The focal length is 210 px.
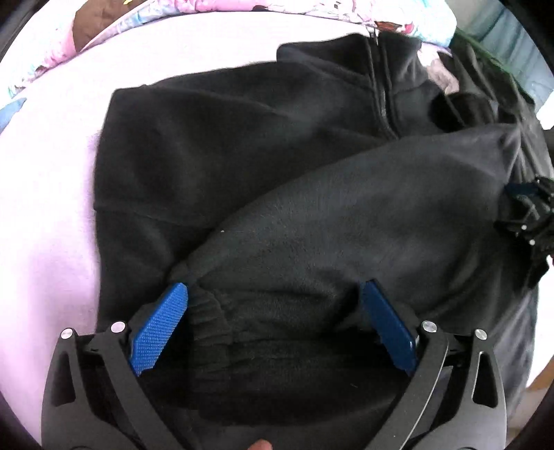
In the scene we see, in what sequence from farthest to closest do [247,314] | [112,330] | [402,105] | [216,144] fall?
[402,105] → [216,144] → [247,314] → [112,330]

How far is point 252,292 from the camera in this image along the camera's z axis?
11.6 cm

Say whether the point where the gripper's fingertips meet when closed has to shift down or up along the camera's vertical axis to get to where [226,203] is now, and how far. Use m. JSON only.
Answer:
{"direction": "up", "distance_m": 0.049}

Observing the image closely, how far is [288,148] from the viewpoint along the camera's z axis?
0.144 m

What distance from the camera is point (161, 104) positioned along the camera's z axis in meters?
0.135

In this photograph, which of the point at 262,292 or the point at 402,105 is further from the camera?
the point at 402,105

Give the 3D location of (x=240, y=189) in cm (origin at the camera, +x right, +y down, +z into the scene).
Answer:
(-2.1, -2.3, 13.5)

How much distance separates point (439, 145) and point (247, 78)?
18.1 cm

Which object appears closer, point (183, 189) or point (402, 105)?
point (183, 189)

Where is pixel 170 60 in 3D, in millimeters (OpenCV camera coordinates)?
(-169, -272, 240)

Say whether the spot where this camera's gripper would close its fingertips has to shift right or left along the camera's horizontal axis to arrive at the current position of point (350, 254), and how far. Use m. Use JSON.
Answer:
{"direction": "right", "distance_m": 0.046}

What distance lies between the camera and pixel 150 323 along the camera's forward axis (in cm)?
7.0

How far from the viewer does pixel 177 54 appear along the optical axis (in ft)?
0.814

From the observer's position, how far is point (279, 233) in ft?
0.371

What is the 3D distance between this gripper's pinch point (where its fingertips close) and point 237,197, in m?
0.057

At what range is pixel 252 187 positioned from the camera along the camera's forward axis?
5.35 inches

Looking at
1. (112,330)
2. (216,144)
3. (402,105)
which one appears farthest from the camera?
(402,105)

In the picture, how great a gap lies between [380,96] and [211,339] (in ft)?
0.836

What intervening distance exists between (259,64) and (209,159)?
0.385ft

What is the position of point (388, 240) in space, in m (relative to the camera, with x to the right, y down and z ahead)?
(0.075, 0.009, 0.124)

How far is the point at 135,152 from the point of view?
0.128 m

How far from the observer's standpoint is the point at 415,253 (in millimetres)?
125

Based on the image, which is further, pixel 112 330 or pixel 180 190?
pixel 180 190

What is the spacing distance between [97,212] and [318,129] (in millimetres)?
182

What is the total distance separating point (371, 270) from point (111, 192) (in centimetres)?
18.4

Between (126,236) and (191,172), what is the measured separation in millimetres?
63

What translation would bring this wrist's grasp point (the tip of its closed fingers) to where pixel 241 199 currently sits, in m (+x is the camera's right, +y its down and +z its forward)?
(-0.020, -0.051, 0.003)
